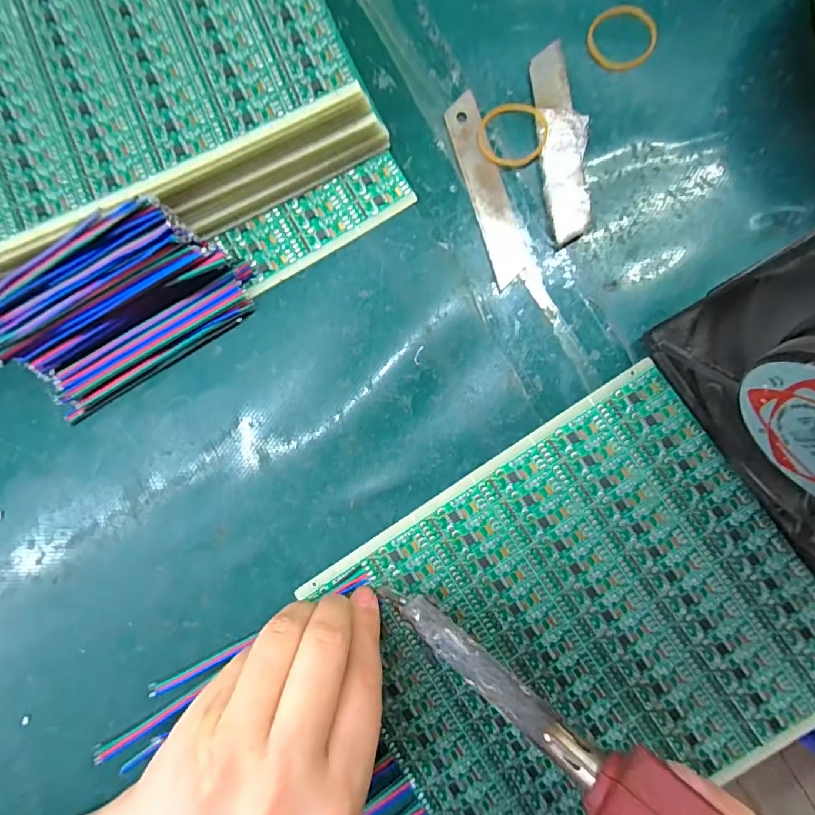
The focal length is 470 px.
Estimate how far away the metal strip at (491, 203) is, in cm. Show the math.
Endpoints: (458, 98), (517, 278)
Actual size ~ 9.2 cm
Size in pixels = sqrt((517 - 458)**2 + (278 - 98)**2) = 189 px
Depth = focal length * actual size / size in pixels = 470 * 9.2 / 189 = 22.9 cm
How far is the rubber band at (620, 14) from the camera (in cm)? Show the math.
Endpoints: (586, 38), (658, 38)
Actual size ~ 3.5 cm
Size in pixels = 658 - 586 = 72 px
Depth = focal length * actual size / size in pixels = 470 * 3.5 / 72 = 22.8 cm
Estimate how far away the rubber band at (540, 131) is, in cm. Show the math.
Endpoints: (477, 135), (547, 135)
Actual size ~ 3.4 cm
Size in pixels = 547 - 477 = 70 px
Depth = focal length * actual size / size in pixels = 470 * 3.4 / 70 = 22.8 cm
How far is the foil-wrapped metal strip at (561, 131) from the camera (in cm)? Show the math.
Endpoints: (552, 42), (574, 240)
Actual size ~ 9.6 cm
Size in pixels = sqrt((574 - 552)**2 + (240 - 42)**2) = 199 px
Depth = focal length * actual size / size in pixels = 470 * 9.6 / 199 = 22.7 cm
